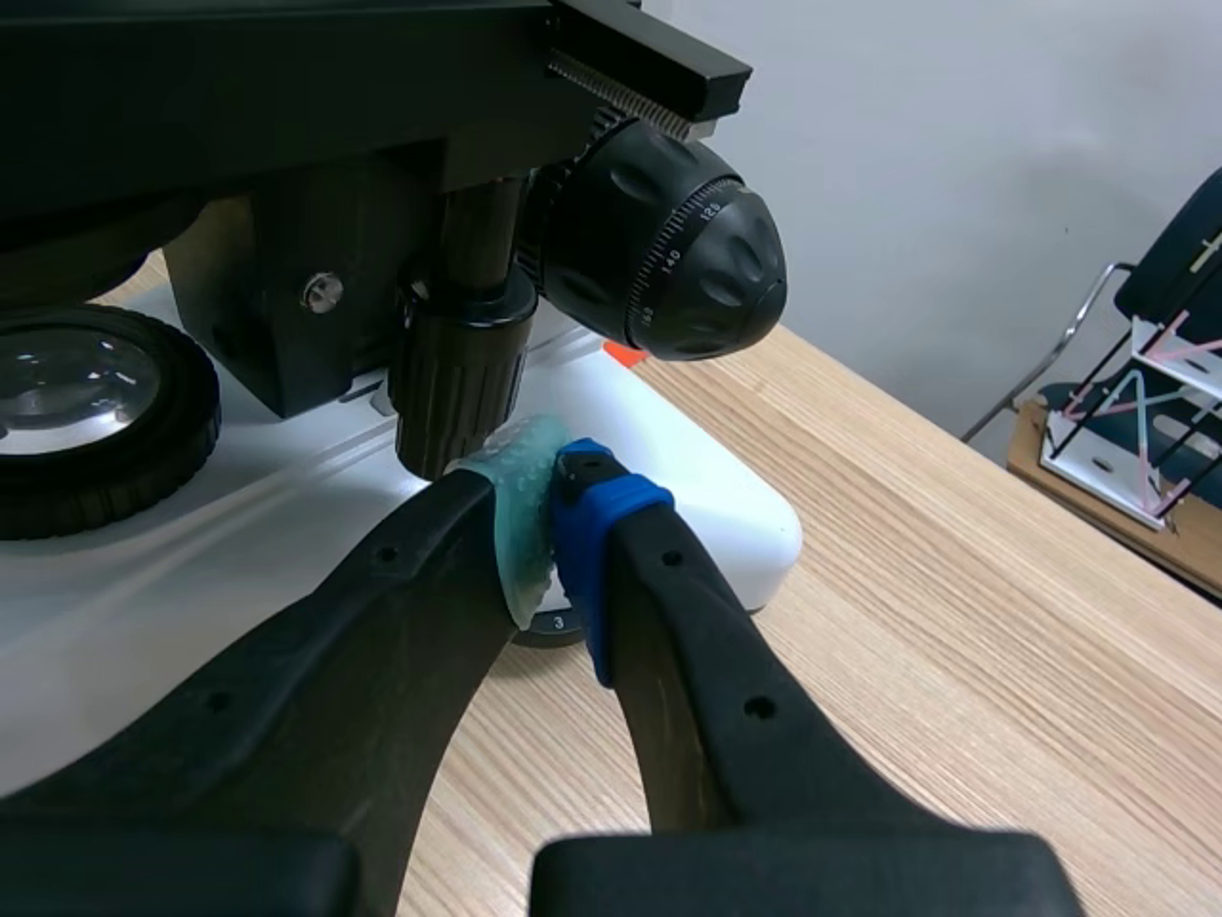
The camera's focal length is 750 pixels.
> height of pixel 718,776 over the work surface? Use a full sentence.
Pixel 718,776 is 158 millimeters above the work surface.
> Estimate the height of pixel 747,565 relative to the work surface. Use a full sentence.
Measured up from the work surface, pixel 747,565 is at 36 millimeters.
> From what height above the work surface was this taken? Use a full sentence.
The camera is 214 millimeters above the work surface.
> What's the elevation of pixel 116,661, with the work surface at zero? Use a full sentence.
Relative to the work surface, the height of pixel 116,661 is 49 millimeters.
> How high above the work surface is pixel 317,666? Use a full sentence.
Relative to the work surface, the height of pixel 317,666 is 146 millimeters.
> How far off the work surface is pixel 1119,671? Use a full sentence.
Relative to the work surface, the height of pixel 1119,671 is 0 millimeters.
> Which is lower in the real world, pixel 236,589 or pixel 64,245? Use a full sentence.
The one that's lower is pixel 236,589.
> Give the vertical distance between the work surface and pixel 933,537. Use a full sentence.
Pixel 933,537 is 0 millimeters above the work surface.
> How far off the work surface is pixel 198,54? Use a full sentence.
Relative to the work surface, the height of pixel 198,54 is 181 millimeters.
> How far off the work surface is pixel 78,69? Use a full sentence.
Measured up from the work surface, pixel 78,69 is at 181 millimeters.
